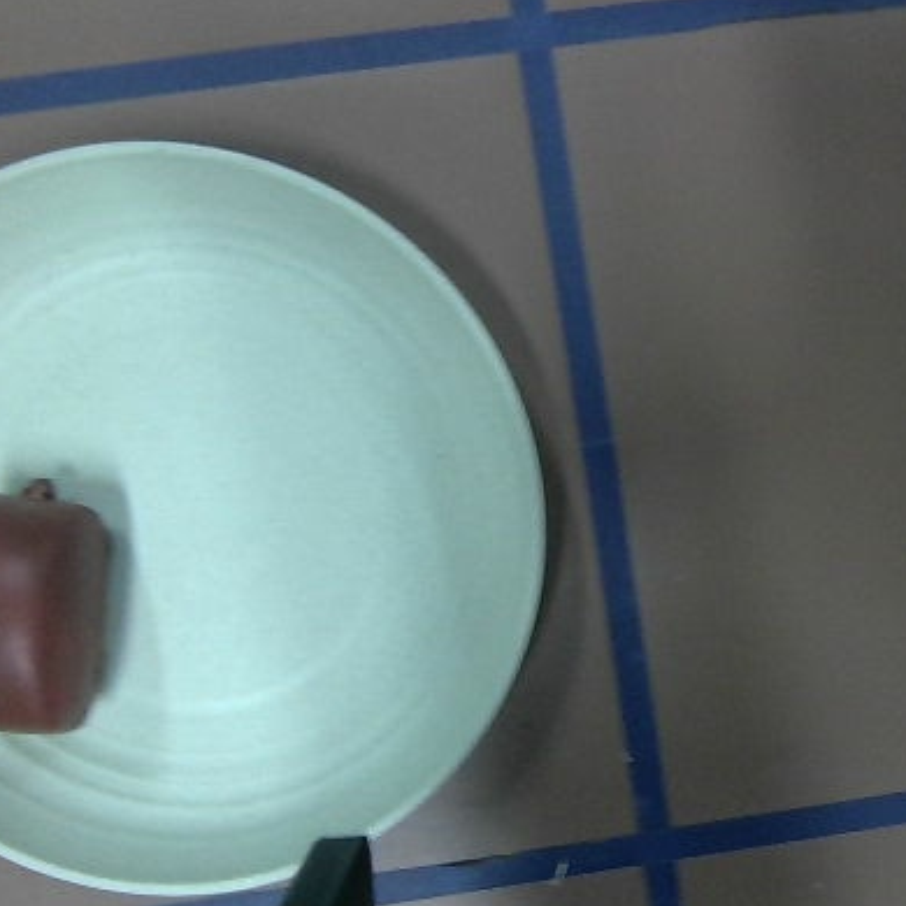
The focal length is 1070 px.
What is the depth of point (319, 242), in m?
0.294
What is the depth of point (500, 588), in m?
0.298
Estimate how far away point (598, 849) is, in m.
0.322
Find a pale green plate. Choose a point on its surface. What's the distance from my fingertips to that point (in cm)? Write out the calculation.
Where the fingertips would meet: pixel (693, 858), depth ≈ 16.0 cm
Pale green plate: pixel (177, 331), depth ≈ 30.2 cm
Ahead = object depth - fingertip depth = 30.2 - 16.0 = 14.2 cm
Right of the fingertips ≈ -13.4 cm
Down from the fingertips ≈ -9.7 cm
Distance = √(ahead² + right² + down²) = √(14.2² + (-13.4)² + (-9.7)²) = 21.8 cm
